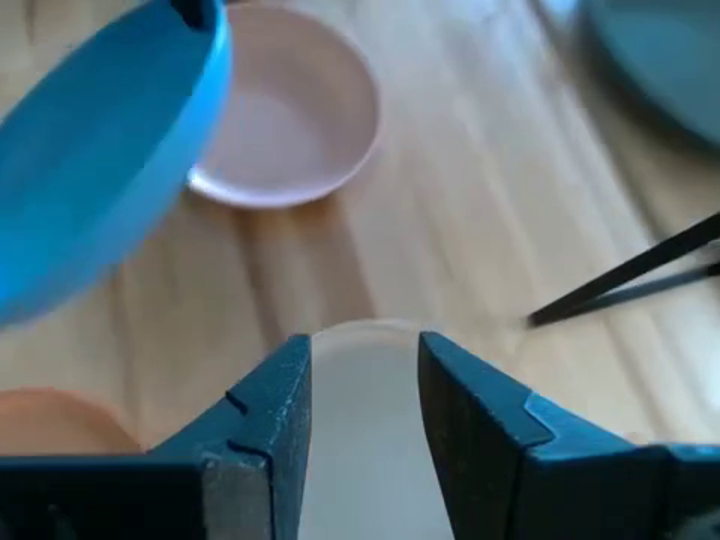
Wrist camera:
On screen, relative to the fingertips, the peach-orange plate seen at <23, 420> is lower.
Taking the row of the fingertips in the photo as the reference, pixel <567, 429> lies below it.
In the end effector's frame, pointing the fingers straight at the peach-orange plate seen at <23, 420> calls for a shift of 203 millimeters left and 143 millimeters down.
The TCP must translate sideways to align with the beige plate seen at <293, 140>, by 35 millimeters left.
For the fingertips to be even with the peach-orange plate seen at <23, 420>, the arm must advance 160 millimeters.
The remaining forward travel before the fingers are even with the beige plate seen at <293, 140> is 328 millimeters.
